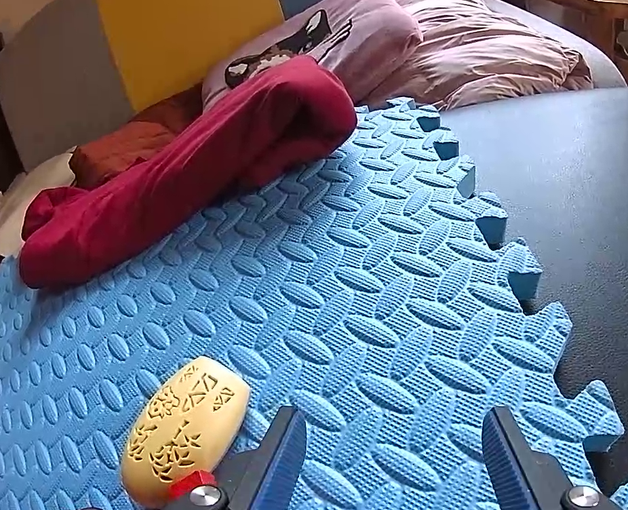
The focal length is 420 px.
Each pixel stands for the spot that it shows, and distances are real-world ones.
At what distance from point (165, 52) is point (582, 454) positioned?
0.940m

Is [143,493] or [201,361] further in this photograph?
[201,361]

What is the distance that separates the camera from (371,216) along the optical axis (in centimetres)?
25.4

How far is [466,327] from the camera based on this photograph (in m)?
0.180

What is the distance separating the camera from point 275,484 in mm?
88

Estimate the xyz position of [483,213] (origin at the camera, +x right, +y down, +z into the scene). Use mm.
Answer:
(98, -26, 229)

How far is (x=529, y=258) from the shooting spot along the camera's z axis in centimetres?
19.7

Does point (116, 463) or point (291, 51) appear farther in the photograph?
point (291, 51)

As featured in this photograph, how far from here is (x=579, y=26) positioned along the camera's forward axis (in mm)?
645

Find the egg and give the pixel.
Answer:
(186, 431)

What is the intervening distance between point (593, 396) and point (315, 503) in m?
0.124

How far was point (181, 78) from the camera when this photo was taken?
32.09 inches

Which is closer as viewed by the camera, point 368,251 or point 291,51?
point 368,251

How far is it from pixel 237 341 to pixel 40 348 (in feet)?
0.633

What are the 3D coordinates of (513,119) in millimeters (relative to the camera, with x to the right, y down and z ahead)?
(165, -121, 315)

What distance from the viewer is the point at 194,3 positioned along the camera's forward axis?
73.0cm

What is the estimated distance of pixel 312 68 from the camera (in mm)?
273
